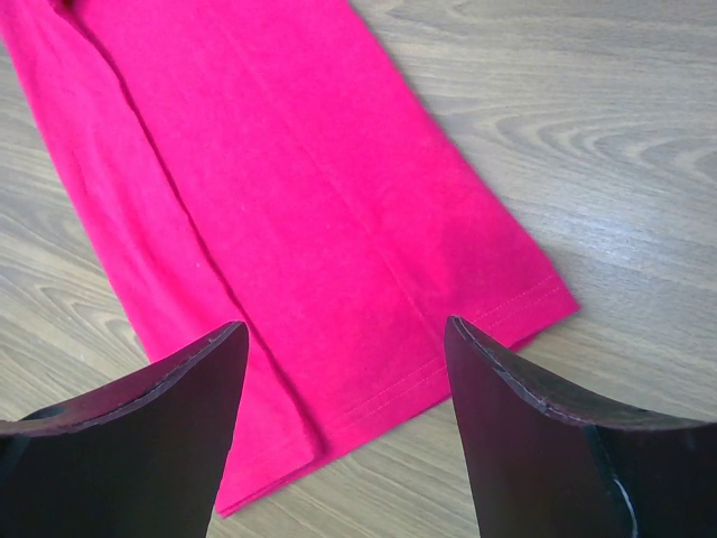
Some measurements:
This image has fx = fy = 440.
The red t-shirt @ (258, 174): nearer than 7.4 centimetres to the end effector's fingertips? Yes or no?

no

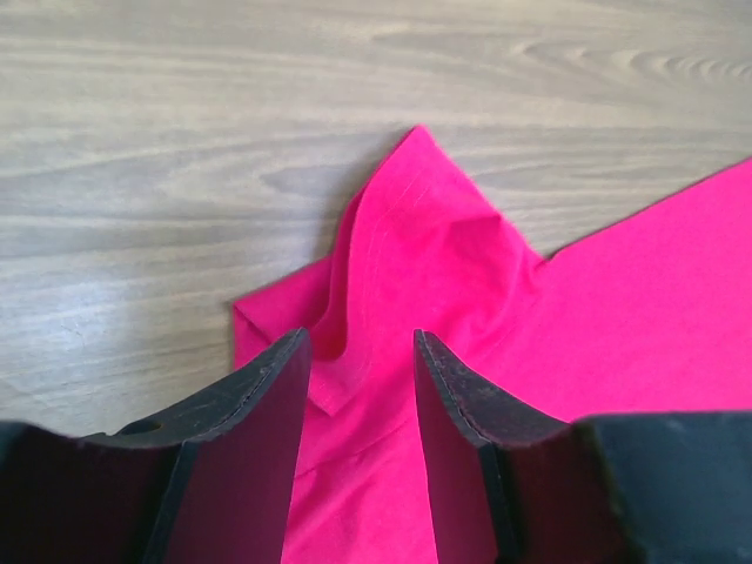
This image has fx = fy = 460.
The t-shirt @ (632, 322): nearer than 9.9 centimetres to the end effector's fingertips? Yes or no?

no

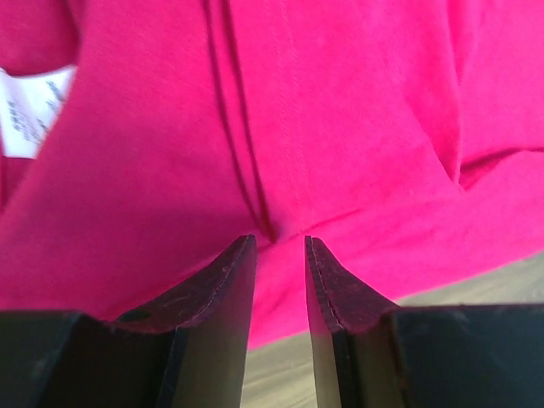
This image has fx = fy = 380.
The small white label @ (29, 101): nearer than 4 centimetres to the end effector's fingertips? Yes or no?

no

